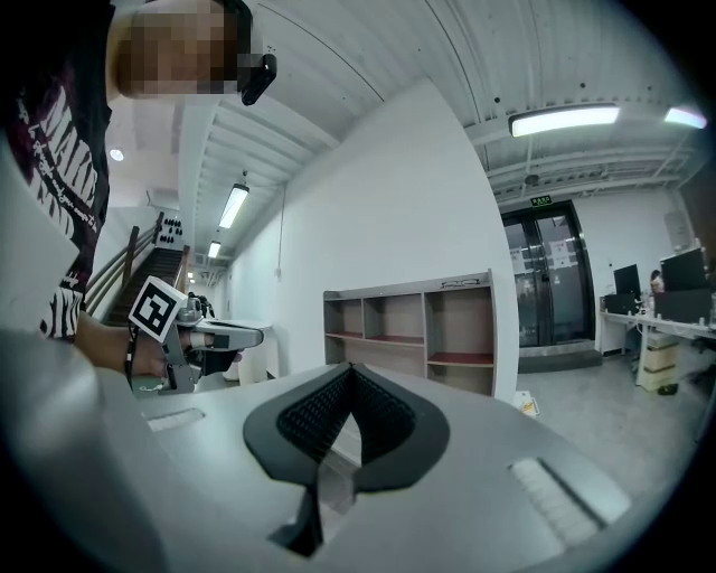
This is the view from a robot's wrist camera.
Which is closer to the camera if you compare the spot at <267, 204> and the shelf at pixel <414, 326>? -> the shelf at pixel <414, 326>
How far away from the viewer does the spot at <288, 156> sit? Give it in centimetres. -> 159.8 centimetres
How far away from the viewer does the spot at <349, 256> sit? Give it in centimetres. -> 108.0 centimetres
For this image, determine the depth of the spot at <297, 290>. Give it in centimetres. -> 149.5 centimetres
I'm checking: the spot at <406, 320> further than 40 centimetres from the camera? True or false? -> true
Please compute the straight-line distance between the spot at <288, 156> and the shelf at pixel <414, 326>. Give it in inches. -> 84.6 inches
